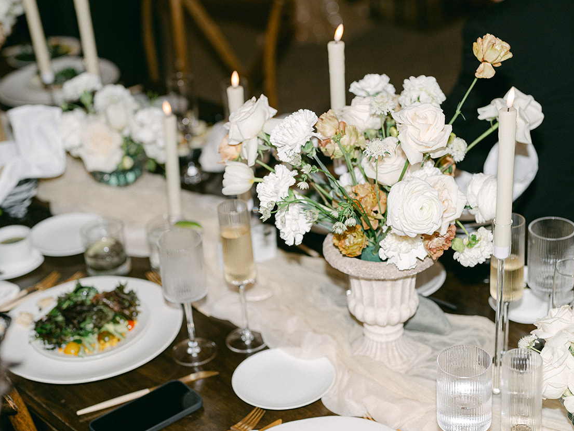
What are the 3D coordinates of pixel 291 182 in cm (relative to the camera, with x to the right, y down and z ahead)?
(1, -5, 123)

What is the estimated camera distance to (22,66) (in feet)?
9.95

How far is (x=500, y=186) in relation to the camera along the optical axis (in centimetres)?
116

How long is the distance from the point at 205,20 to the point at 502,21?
1335mm

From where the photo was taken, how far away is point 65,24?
400cm

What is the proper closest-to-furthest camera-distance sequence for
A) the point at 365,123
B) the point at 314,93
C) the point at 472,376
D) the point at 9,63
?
the point at 472,376 < the point at 365,123 < the point at 9,63 < the point at 314,93

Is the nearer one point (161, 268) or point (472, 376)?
point (472, 376)

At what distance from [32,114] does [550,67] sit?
1398 millimetres

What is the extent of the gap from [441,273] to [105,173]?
0.93 m

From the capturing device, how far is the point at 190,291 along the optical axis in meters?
1.49

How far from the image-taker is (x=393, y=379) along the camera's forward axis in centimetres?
137

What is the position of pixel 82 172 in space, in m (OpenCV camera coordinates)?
(-0.58, -0.12, 2.18)

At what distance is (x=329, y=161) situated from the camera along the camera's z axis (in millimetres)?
1994

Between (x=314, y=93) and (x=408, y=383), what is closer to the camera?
(x=408, y=383)

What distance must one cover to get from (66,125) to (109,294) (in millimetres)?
621

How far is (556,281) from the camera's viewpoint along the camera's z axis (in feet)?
4.41

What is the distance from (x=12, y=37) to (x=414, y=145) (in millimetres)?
2890

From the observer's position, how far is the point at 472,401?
108 centimetres

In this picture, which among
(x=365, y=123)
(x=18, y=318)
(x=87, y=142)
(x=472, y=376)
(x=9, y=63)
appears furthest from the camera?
(x=9, y=63)

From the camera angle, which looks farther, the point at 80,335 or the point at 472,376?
the point at 80,335

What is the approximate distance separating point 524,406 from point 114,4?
3005 millimetres

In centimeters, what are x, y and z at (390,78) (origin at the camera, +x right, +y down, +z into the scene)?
(69, -91, 511)

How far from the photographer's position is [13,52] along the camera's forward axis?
3188 millimetres
